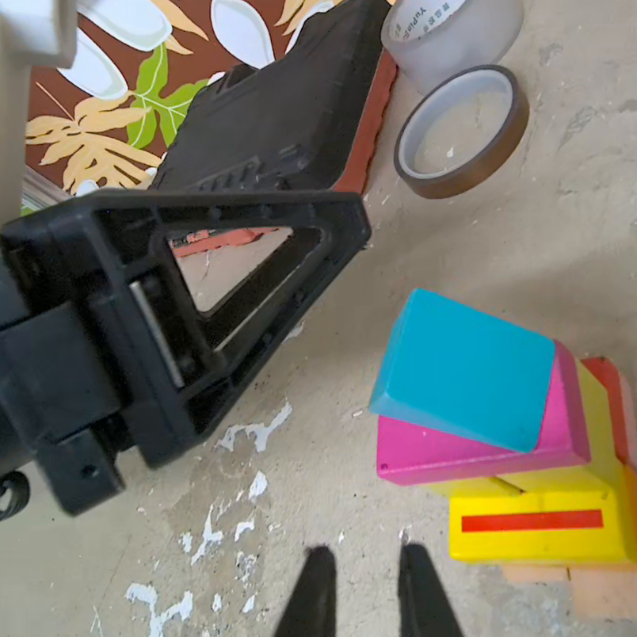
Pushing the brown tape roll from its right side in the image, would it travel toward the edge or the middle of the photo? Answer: The middle.
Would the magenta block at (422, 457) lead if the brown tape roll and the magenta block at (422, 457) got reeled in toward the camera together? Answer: Yes.
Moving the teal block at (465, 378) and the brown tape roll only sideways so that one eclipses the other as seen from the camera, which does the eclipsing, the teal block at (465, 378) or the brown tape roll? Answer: The teal block.
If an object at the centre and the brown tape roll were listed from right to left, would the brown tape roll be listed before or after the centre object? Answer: Before.
